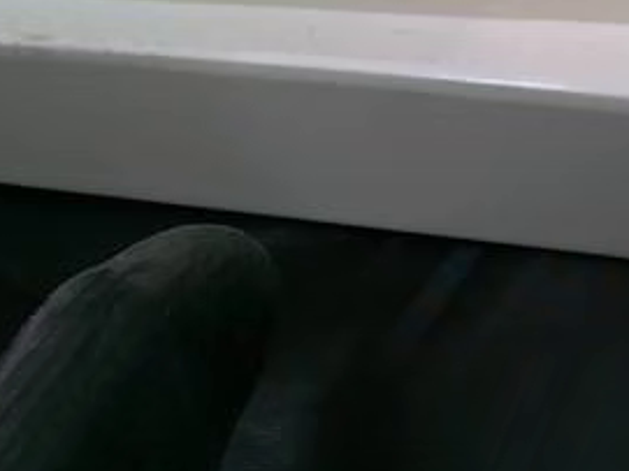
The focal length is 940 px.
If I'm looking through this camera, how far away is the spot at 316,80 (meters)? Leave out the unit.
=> 0.108
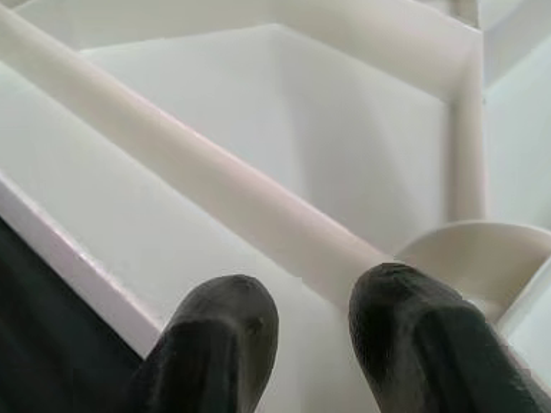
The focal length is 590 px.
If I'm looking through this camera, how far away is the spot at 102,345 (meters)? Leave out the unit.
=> 0.138
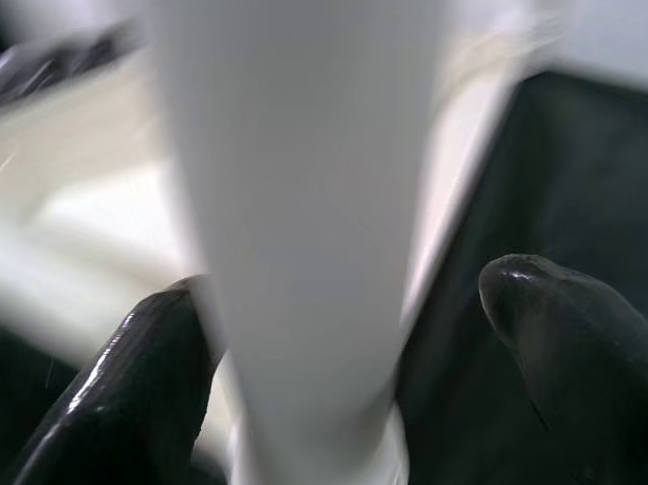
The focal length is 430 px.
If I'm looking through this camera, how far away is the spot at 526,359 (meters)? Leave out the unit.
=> 0.081
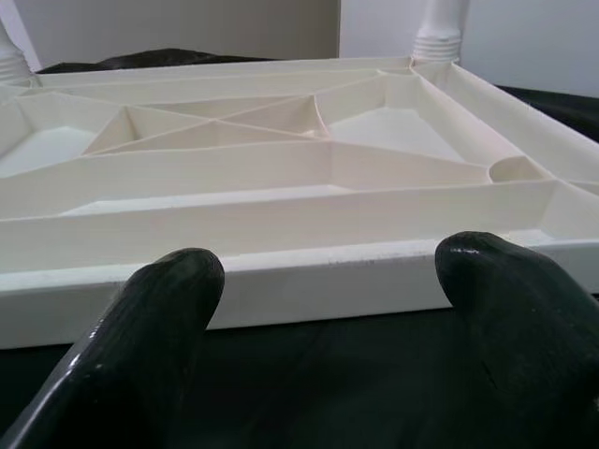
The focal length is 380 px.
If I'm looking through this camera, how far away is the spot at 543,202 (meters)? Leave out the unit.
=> 0.164
